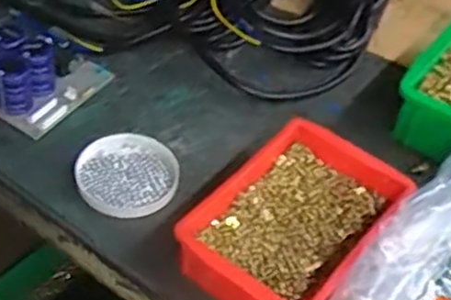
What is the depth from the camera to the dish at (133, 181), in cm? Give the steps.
Edges: (73, 176), (180, 176)
Real span across the view: about 10.7 cm
Span in pixels = 180 - 73 = 107 px
Focal length: about 680 px
Depth = focal length * real span / span in pixels = 680 * 10.7 / 107 = 68.0 cm
